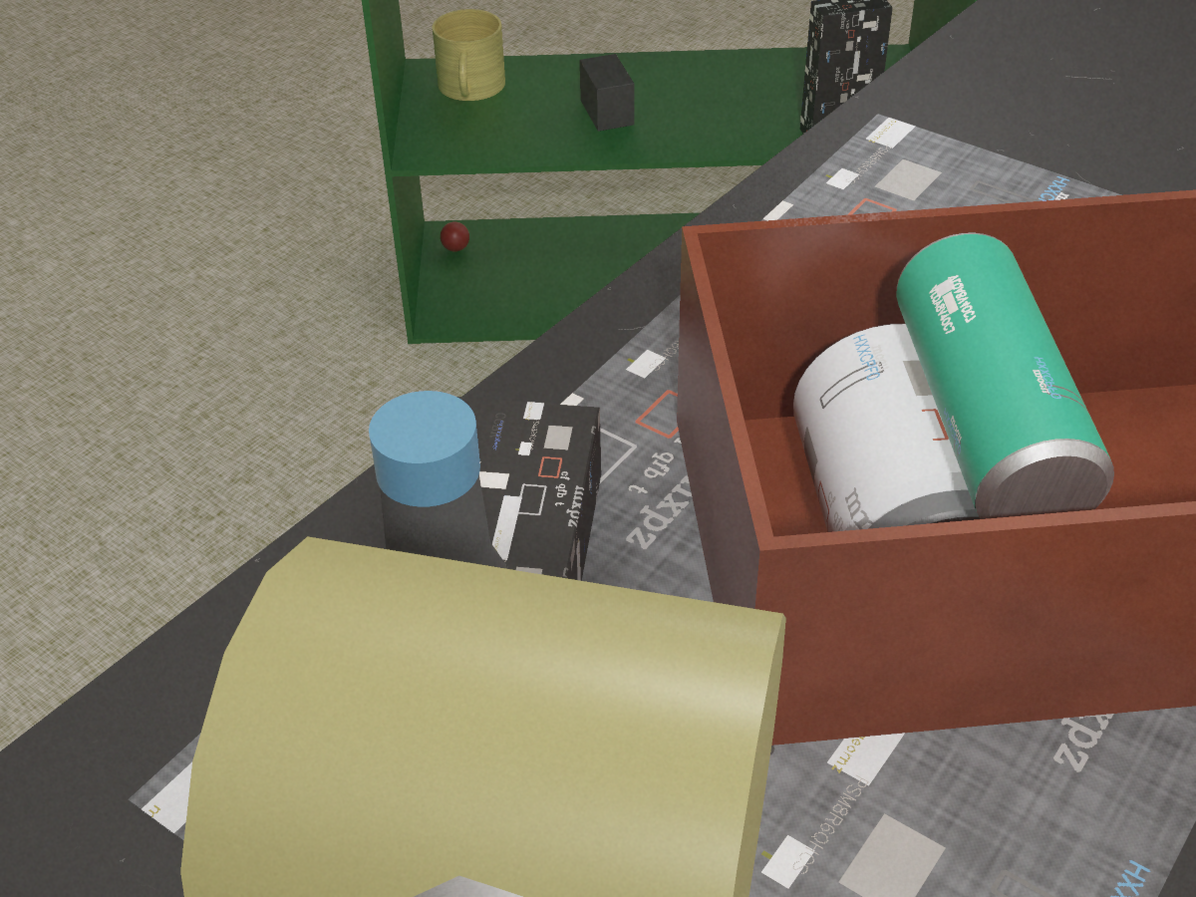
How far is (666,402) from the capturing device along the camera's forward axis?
30.30 inches

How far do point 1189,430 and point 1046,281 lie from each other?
0.11m

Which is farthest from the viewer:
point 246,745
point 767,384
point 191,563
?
point 191,563

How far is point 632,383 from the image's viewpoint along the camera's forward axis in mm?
781

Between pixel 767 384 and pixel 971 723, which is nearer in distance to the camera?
pixel 971 723

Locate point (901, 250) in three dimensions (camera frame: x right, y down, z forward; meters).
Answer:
(0.140, -0.092, 0.690)

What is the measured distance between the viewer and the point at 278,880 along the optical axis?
9.39 inches

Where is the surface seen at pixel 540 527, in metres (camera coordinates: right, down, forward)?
(-0.025, 0.034, 0.643)

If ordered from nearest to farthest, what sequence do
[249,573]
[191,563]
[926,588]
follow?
[926,588]
[249,573]
[191,563]

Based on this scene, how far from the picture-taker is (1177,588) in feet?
1.87

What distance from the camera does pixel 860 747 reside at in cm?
61.3

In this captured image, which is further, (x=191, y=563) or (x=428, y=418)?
(x=191, y=563)

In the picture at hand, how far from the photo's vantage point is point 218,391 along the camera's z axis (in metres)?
1.97

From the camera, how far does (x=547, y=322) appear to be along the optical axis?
2.05m

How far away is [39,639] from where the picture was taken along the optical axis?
5.478 ft

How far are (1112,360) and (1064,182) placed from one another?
19.8 cm

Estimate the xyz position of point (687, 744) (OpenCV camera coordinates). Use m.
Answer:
(0.014, 0.046, 0.232)

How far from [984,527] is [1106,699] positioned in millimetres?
129

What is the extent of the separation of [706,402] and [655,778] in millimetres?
419

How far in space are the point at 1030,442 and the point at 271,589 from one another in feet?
1.20

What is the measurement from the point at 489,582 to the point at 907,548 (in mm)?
305

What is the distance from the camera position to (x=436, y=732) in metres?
0.24

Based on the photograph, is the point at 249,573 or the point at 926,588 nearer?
the point at 926,588
